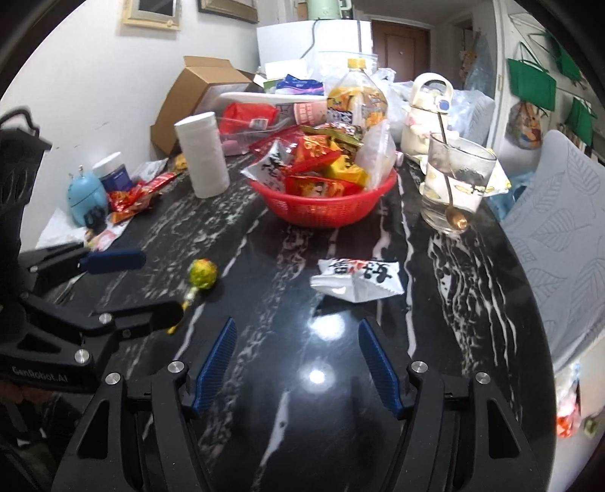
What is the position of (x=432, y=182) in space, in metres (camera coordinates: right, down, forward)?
(0.156, -0.088, 0.227)

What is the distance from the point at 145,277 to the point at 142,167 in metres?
0.349

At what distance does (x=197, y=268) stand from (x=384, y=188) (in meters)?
0.195

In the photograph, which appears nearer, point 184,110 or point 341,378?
point 341,378

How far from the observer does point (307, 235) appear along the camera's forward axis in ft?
0.852

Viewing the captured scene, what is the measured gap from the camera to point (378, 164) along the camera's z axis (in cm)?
21.4

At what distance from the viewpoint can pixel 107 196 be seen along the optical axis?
33.5 cm

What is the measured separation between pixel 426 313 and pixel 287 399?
0.134 m

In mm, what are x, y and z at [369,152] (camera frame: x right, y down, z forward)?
(77, -114, 222)

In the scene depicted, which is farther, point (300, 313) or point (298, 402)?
point (300, 313)

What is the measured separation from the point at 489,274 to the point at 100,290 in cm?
47.1

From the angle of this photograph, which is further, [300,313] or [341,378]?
[300,313]

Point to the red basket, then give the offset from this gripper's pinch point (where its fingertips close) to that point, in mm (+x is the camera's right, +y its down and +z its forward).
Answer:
(325, 212), offset (26, -81, 94)

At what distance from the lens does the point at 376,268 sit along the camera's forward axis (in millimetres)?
177

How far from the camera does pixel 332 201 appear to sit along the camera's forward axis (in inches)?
7.97

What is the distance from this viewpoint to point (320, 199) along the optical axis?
0.666 ft

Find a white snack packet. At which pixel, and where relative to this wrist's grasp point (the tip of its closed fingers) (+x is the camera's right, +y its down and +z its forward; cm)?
[357, 278], offset (4.6, -2.1, 4.9)

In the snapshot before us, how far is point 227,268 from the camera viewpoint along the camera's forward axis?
0.231 meters

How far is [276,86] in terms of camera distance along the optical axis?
1.789 feet
